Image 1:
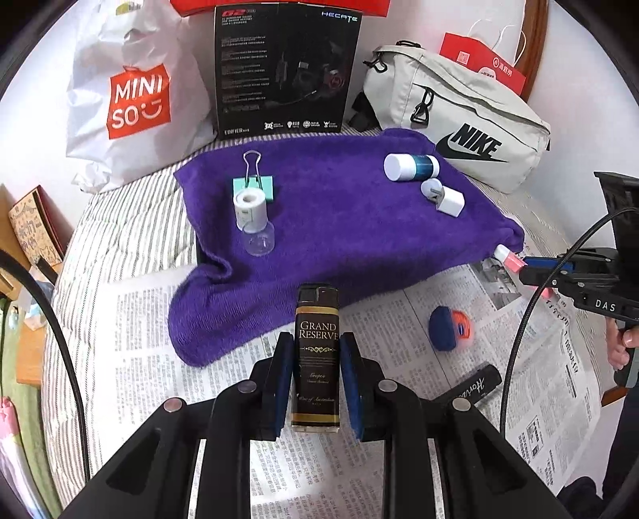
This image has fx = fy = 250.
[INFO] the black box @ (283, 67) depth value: 25.5 cm
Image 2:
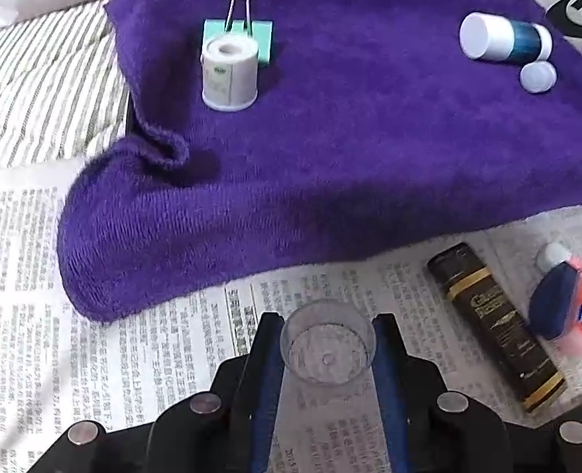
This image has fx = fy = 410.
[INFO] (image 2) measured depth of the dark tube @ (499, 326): 14.2 cm
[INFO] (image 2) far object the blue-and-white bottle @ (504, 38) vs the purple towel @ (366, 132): the blue-and-white bottle
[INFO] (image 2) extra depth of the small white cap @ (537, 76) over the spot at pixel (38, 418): 12.5 cm
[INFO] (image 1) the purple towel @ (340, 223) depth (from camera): 23.2 cm
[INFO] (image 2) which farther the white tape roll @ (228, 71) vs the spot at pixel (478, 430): the white tape roll @ (228, 71)
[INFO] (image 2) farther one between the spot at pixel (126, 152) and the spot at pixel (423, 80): the spot at pixel (423, 80)
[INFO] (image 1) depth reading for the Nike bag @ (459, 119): 27.9 cm
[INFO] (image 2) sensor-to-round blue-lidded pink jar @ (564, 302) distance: 13.8 cm
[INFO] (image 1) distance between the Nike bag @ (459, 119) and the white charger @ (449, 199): 17.4 cm
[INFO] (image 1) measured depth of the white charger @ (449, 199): 24.9 cm
